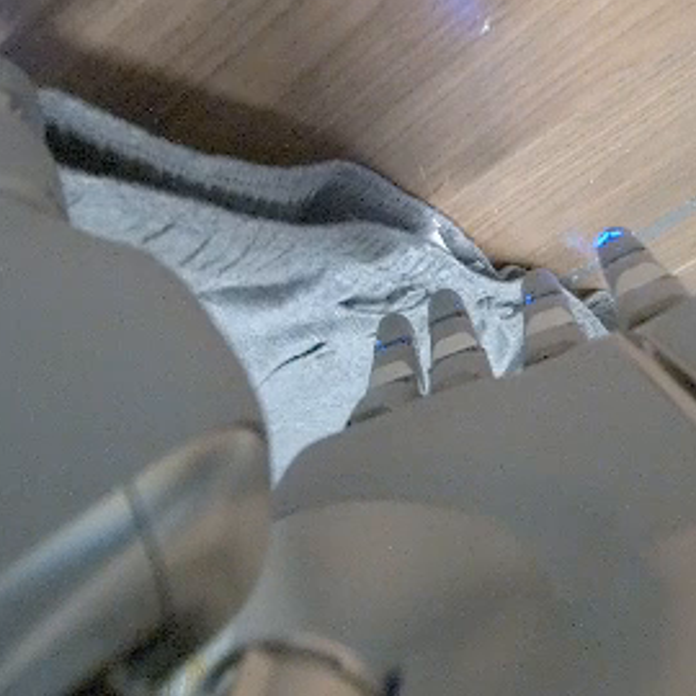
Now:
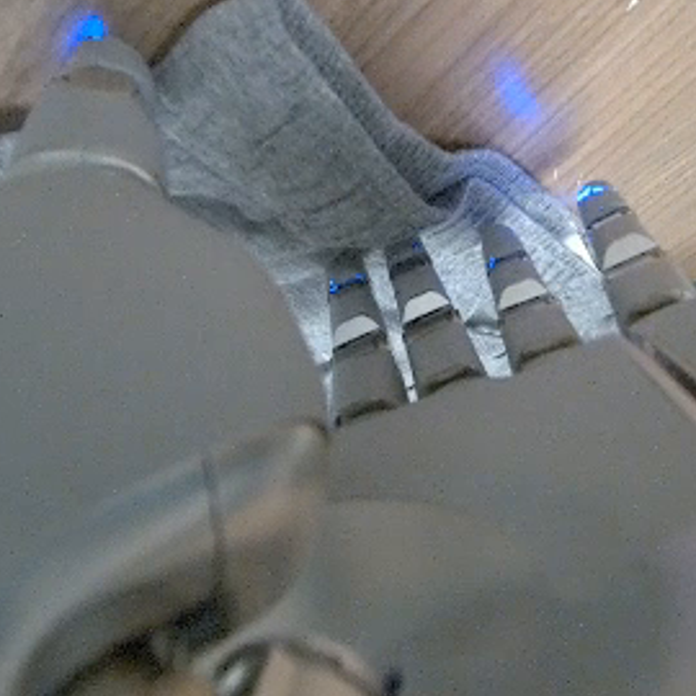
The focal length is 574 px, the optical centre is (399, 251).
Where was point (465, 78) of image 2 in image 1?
[327, 81]
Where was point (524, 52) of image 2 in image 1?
[384, 63]
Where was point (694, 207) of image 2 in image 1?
[558, 211]
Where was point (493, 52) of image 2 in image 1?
[354, 60]
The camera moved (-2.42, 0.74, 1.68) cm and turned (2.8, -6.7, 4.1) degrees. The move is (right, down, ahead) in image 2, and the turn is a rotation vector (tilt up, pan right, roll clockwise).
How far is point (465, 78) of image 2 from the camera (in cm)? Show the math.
Same point in image 1: (327, 81)
Lens distortion: small, but non-square pixels can throw off triangulation
Depth: about 17.4 cm
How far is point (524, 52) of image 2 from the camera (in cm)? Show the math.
Same point in image 1: (384, 63)
Lens distortion: small, but non-square pixels can throw off triangulation
Depth: about 17.4 cm
